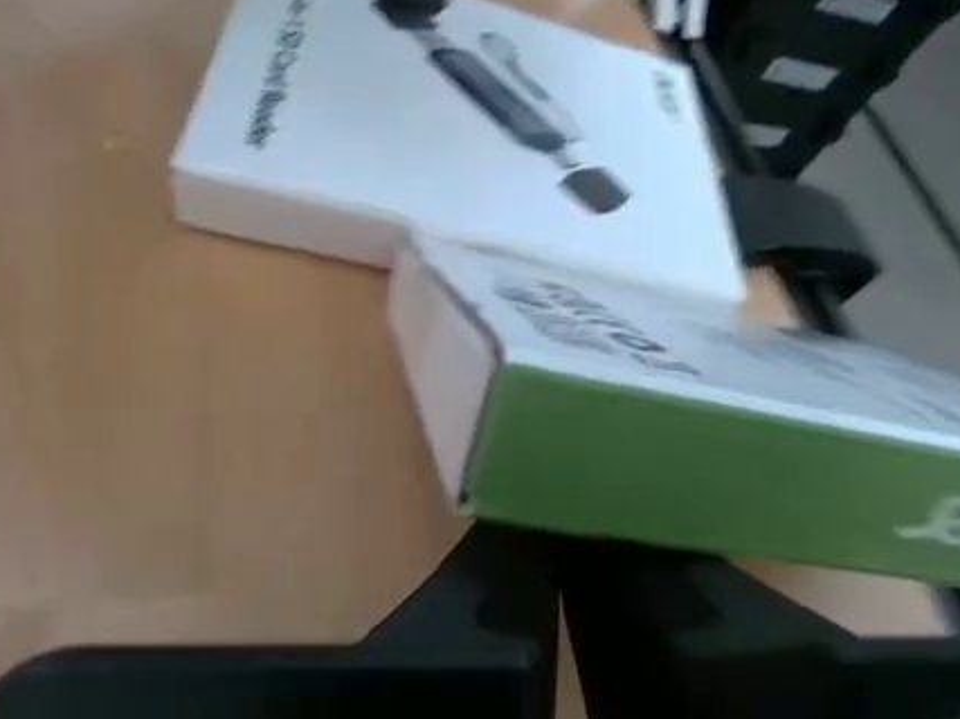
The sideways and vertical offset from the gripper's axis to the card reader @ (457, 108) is 1.6 centimetres left and 5.1 centimetres up.
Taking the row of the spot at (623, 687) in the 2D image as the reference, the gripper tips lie above it.
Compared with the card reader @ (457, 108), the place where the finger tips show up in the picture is lower.
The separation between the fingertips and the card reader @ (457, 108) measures 9.1 centimetres.
